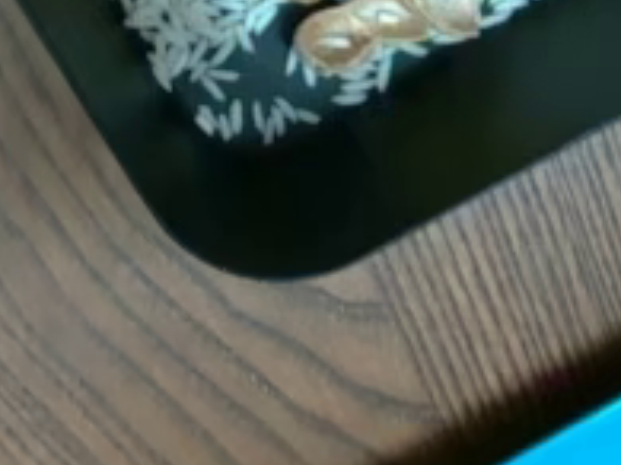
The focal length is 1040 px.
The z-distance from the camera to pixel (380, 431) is 24 cm.
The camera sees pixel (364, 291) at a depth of 22 cm.
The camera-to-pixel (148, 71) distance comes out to 19 cm.
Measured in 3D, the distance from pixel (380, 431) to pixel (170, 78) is 10 cm.
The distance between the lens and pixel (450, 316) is 23 cm.
